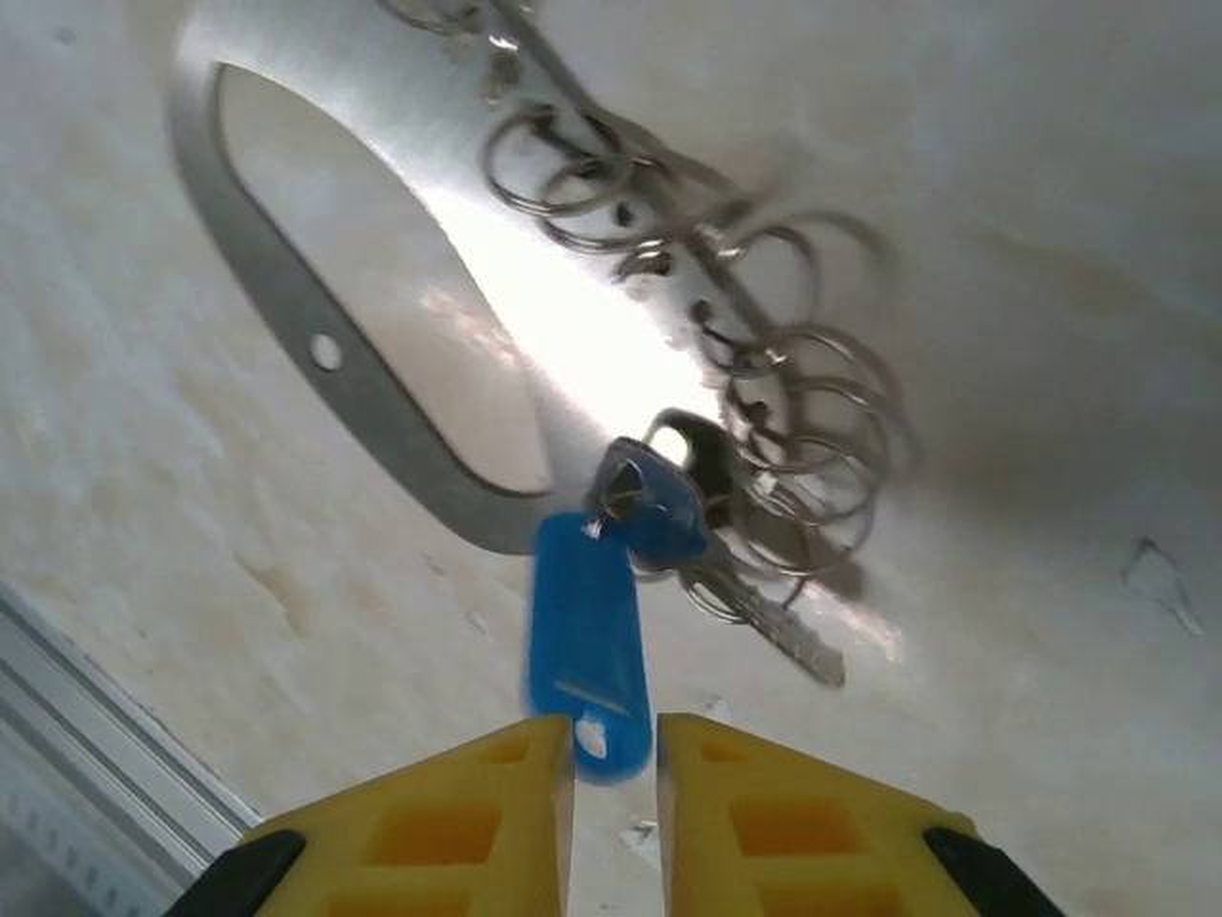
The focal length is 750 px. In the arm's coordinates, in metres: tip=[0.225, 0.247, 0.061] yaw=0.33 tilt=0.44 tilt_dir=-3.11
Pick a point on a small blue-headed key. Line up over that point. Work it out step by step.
Small blue-headed key: at (669, 507)
Spot straight below the gripper: (653, 694)
Error right in the image ≈ -0.009 m, after correcting for the viewing angle (in raw pixels, the point is right of the landing spot)
Error up in the image ≈ 0.016 m
Image right, in the arm's axes = (cos(yaw), sin(yaw)) = (cos(0.33), sin(0.33)) = (0.946, 0.324)
Image up, in the arm's axes = (-sin(yaw), cos(yaw)) = (-0.324, 0.946)
Move = error right · image right + error up · image up = -0.009 · (0.946, 0.324) + 0.016 · (-0.324, 0.946) = (-0.014, 0.012) m
Goal = tip + move = (0.225, 0.247) + (-0.014, 0.012) = (0.211, 0.259) m
Distance to move = √((-0.014)² + 0.012²) = 0.018 m
Lined up already (within 0.02 m)? 0.018 < 0.02, so yes
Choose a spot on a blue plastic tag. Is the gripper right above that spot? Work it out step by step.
Blue plastic tag: at (589, 640)
Spot straight below the gripper: (653, 694)
Error right in the image ≈ -0.013 m
Error up in the image ≈ 0.003 m
Image right, in the arm's axes = (cos(yaw), sin(yaw)) = (cos(0.33), sin(0.33)) = (0.946, 0.324)
Image up, in the arm's axes = (-sin(yaw), cos(yaw)) = (-0.324, 0.946)
Move = error right · image right + error up · image up = -0.013 · (0.946, 0.324) + 0.003 · (-0.324, 0.946) = (-0.013, -0.001) m
Goal = tip + move = (0.225, 0.247) + (-0.013, -0.001) = (0.212, 0.246) m
Distance to move = √((-0.013)² + (-0.001)²) = 0.013 m
Lined up (within 0.02 m)? 0.013 < 0.02, so yes
